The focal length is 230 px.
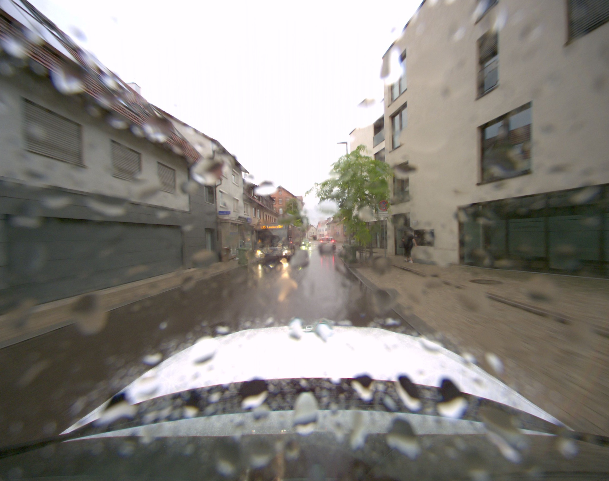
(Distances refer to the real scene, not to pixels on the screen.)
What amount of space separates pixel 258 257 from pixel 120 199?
12959 millimetres

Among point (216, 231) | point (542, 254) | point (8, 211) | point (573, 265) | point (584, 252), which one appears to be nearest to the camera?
point (8, 211)

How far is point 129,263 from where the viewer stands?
866 cm

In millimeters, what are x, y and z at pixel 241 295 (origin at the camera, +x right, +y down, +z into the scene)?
(-1864, 1549, 6356)

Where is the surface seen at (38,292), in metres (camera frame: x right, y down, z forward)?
(-6.83, 1.32, 5.75)

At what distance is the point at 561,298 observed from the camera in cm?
461

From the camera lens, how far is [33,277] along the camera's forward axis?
563cm

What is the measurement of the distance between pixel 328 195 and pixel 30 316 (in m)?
11.6

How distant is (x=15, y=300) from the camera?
525cm

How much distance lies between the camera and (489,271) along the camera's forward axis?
8324mm

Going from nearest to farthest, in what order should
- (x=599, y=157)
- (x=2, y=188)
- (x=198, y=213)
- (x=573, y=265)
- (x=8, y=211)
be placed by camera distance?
(x=2, y=188) < (x=8, y=211) < (x=599, y=157) < (x=573, y=265) < (x=198, y=213)

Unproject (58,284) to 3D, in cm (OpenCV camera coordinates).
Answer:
(-678, 121, 617)

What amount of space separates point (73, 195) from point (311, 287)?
7368 millimetres

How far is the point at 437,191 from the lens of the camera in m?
11.7

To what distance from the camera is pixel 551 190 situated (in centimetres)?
726

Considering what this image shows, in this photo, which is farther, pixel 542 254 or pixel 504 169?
pixel 504 169

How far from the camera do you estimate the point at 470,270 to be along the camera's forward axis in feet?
28.8

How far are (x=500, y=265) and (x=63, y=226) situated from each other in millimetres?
14764

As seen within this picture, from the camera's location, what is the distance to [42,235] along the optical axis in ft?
19.1

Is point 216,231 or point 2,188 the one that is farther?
point 216,231

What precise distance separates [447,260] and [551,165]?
527cm

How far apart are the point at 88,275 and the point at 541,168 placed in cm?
1487

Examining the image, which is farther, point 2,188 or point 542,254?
point 542,254
